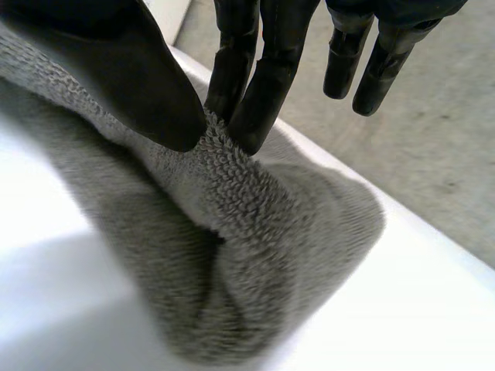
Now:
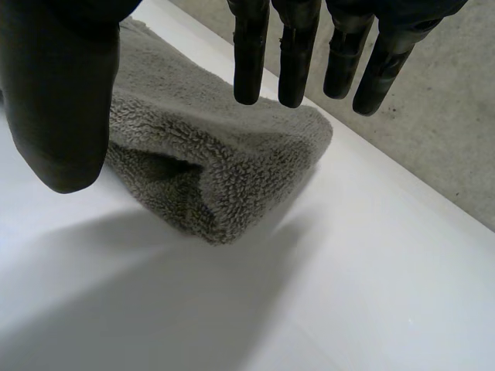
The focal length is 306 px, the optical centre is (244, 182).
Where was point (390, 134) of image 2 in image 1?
[447, 211]
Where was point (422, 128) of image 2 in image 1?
[487, 207]
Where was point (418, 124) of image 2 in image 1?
[482, 202]
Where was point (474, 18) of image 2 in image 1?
out of view
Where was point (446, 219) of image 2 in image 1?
out of view
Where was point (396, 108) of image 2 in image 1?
[453, 183]
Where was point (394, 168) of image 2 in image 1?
[459, 252]
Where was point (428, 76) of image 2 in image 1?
[490, 149]
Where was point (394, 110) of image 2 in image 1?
[450, 184]
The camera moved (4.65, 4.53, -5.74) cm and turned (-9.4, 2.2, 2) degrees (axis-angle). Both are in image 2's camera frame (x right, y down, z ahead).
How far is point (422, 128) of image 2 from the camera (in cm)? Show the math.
Same point in image 1: (487, 207)
Lens distortion: small
Without the rotation = (487, 207) rotated by (9.4, -2.2, -2) degrees = (469, 149)
Disparity in x = 469 - 422 = 47 px
Pixels from centre = 469 - 244 = 225 px
Depth = (focal length × move right - pixels from centre × move ahead) / disparity = (306 × 4.65 - 225 × (-5.74)) / 47 = (1422.9 - (-1291.5)) / 47 = 2714.4 / 47 = 57.8 cm
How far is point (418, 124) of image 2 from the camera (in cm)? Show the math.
Same point in image 1: (482, 202)
Lens distortion: small
Without the rotation = (482, 202) rotated by (9.4, -2.2, -2) degrees = (464, 144)
Disparity in x = 464 - 418 = 46 px
Pixels from centre = 464 - 244 = 220 px
Depth = (focal length × move right - pixels from centre × move ahead) / disparity = (306 × 4.65 - 220 × (-5.74)) / 46 = (1422.9 - (-1262.8)) / 46 = 2685.7 / 46 = 58.4 cm
